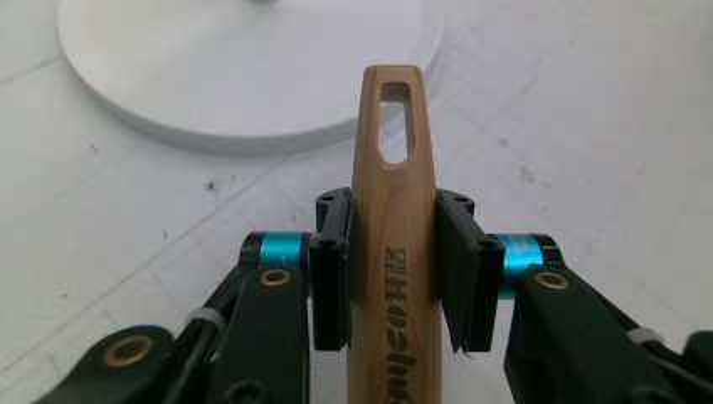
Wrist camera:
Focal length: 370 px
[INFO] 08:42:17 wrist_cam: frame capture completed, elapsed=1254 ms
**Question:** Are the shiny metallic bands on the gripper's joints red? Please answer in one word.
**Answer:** Blue

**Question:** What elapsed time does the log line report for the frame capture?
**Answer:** The log line reports an elapsed time of 1254 ms.

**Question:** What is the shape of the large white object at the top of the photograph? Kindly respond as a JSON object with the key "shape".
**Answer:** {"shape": "round"}

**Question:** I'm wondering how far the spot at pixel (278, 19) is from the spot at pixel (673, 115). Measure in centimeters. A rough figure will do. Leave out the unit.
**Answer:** 24

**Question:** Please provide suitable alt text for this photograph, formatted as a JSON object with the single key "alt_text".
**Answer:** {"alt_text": "A robotic gripper holding an object above a pale, marked surface"}

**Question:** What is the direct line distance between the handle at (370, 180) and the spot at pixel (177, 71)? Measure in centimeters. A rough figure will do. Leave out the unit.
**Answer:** 14

